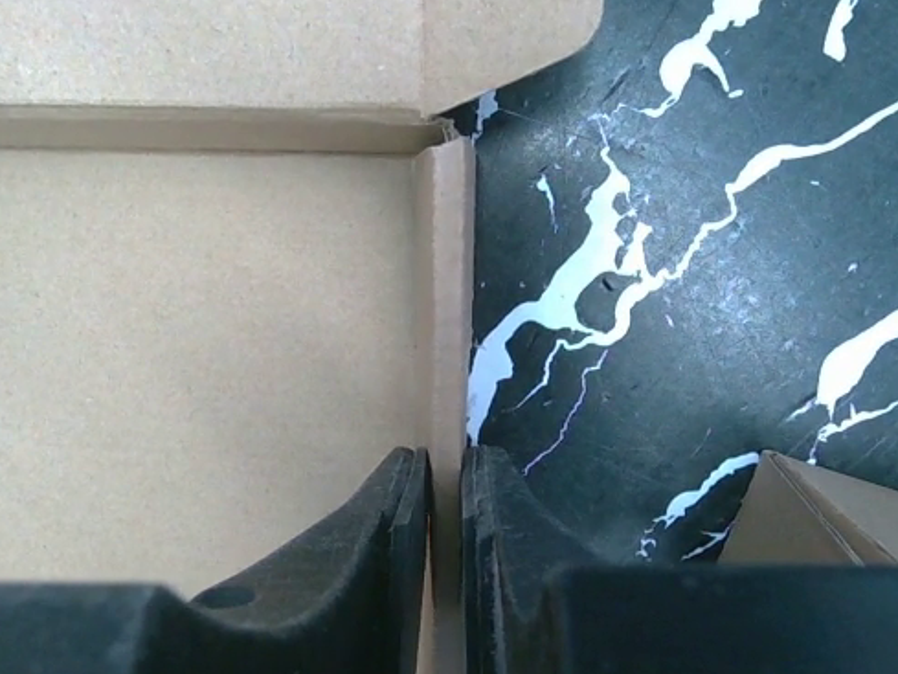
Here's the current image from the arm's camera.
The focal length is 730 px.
Is the separation between the box at <803, 513> and the tool tip below 4 cm? Answer yes or no.
No
